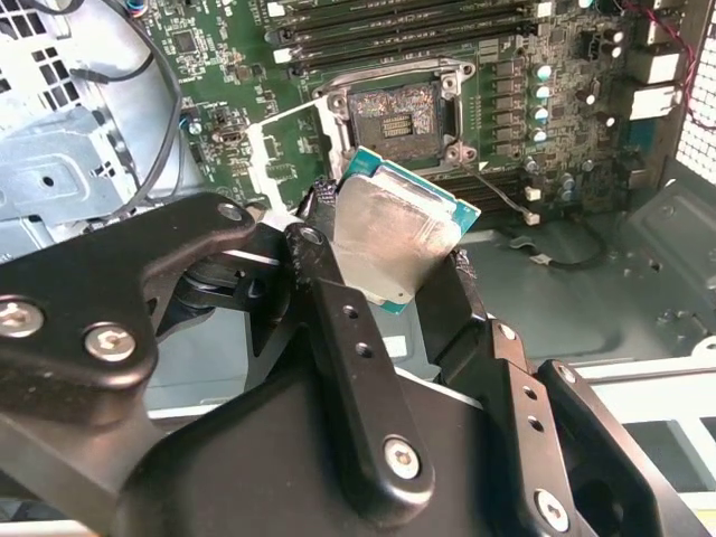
> between the spot at <510, 420> and the spot at <201, 175> which is further from camera
Tell me briefly.
Probably the spot at <201, 175>.
> distance from camera to the spot at <369, 285>? Tell me briefly.
Maybe 0.157 m.
> which of the spot at <71, 284> and the spot at <696, 349> does the camera see from farther away
Tell me briefly.
It would be the spot at <696, 349>.
> I want to know how far the spot at <426, 324> is from the camera. Tell me briefly.
Its depth is about 0.143 m.
> please estimate depth for the spot at <706, 171>
Tell me briefly.
Close to 0.242 m.
> Please give distance of the spot at <706, 171> from the spot at <510, 420>. Tell me briefly.
0.243 m
